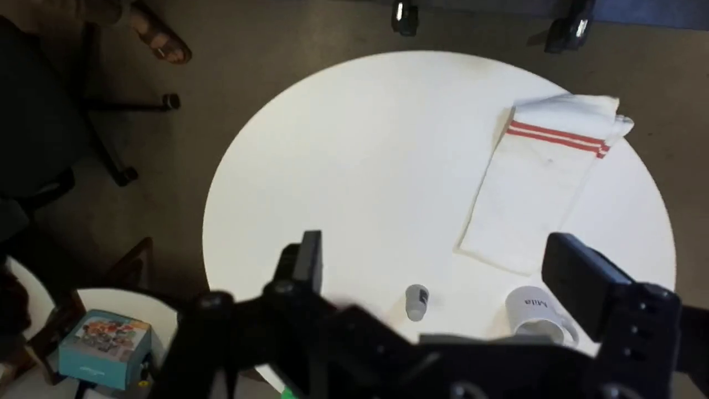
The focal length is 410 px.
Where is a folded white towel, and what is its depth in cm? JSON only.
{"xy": [526, 200], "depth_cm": 69.4}
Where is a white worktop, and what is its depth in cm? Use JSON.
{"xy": [355, 160], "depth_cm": 75.9}
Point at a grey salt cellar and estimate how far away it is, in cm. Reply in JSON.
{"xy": [417, 301], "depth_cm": 77.3}
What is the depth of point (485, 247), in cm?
74.5
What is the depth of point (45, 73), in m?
1.31
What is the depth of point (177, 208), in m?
1.88
